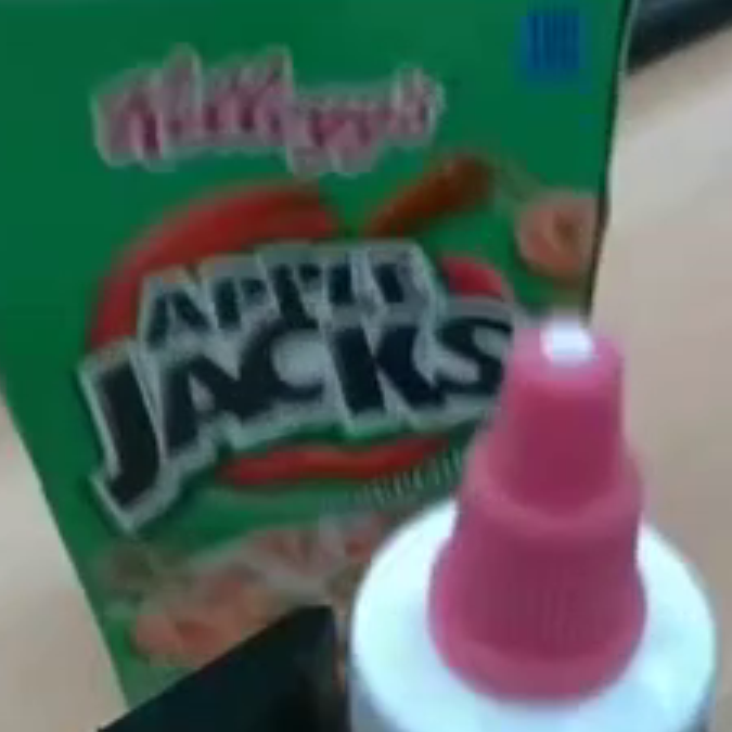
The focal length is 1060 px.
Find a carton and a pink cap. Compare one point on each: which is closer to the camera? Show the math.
Carton: pixel (248, 73), depth ≈ 10.4 cm
Pink cap: pixel (535, 577), depth ≈ 6.6 cm
Compare the depths: 6.6 < 10.4
Answer: pink cap
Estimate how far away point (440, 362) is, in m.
0.133
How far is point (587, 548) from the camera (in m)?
0.065
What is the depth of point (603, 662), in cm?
7.1
